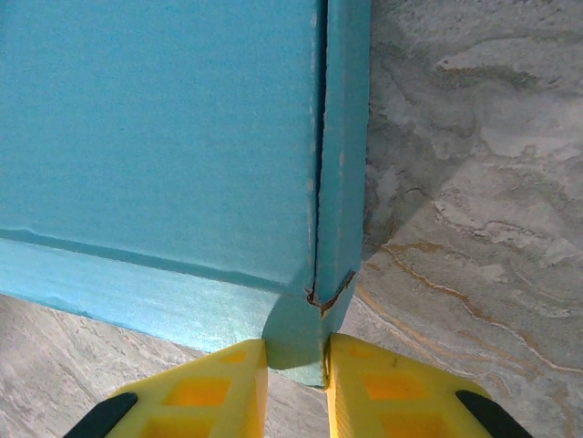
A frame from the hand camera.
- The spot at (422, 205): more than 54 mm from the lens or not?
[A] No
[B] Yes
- [B] Yes
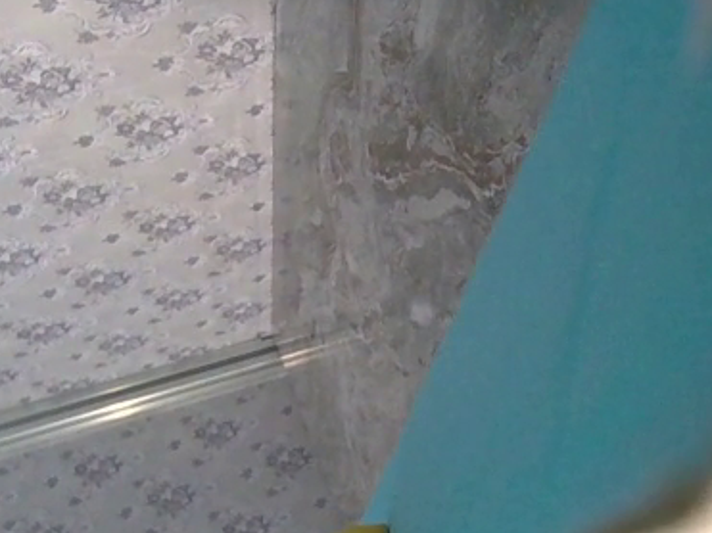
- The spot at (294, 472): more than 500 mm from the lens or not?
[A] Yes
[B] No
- [A] Yes
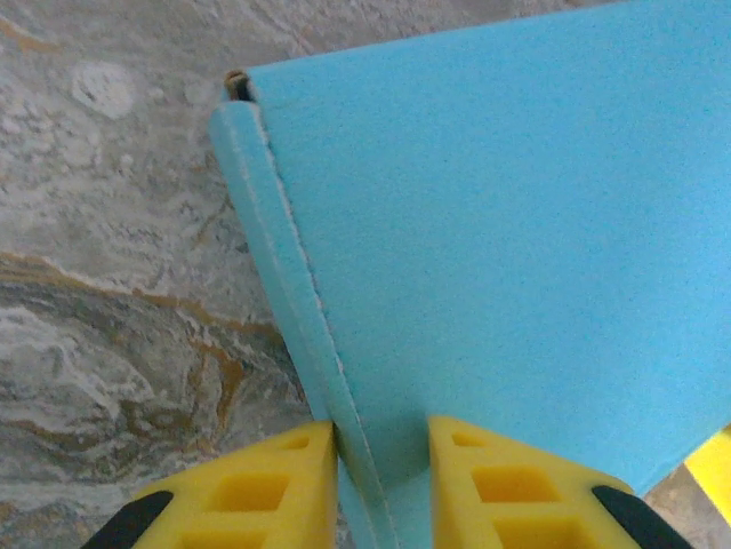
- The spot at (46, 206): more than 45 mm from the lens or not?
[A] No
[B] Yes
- [B] Yes
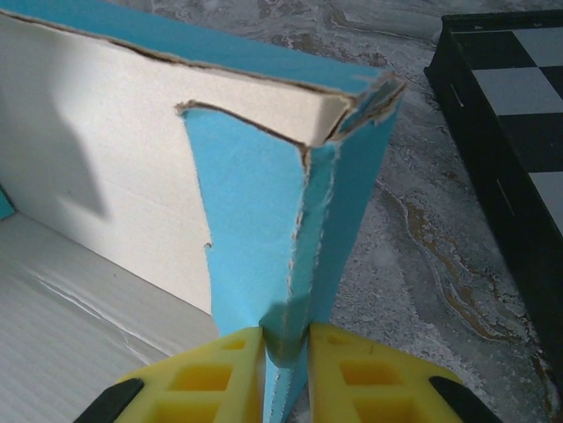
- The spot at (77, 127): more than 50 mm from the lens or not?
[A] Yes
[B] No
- [A] Yes
